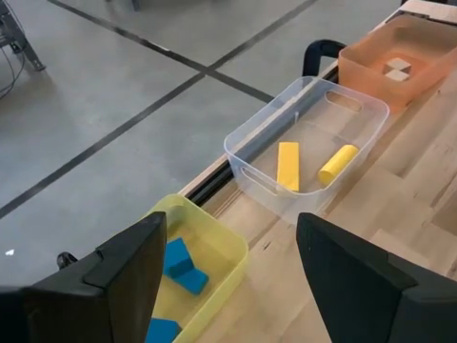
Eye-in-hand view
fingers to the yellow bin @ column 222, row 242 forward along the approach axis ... 0.227 m
